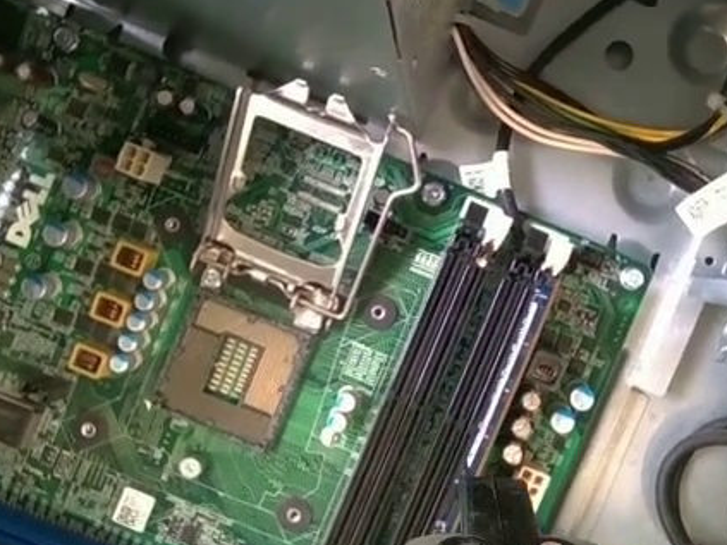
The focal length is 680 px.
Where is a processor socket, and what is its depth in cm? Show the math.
Location: (232, 368)
Edge pixels: (177, 350), (291, 392)
Size in the image = sqrt((291 - 177)^2 + (392 - 350)^2) = 121 px
True size: about 4.0 cm
Depth = focal length * true size / size in the image = 680 * 4.0 / 121 = 22.5 cm
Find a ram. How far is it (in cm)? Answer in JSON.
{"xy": [499, 385], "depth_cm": 20.3}
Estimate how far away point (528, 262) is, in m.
0.212
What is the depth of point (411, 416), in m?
0.223
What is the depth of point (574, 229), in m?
0.238
